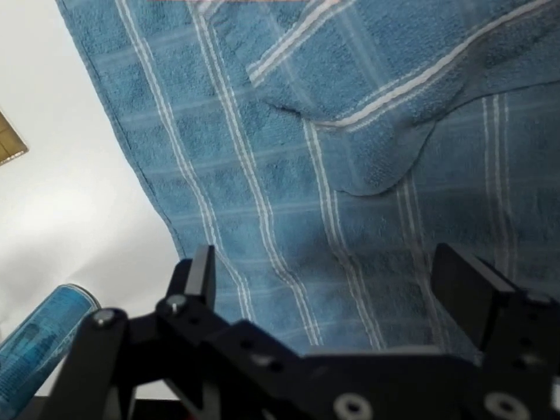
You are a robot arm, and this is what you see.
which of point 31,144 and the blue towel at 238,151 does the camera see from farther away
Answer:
point 31,144
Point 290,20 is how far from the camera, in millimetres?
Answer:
249 millimetres
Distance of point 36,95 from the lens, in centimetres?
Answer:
34.8 centimetres
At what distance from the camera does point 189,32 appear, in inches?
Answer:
11.1 inches
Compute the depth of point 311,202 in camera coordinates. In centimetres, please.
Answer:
32.8 centimetres
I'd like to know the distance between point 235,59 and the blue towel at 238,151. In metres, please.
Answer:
0.072 metres
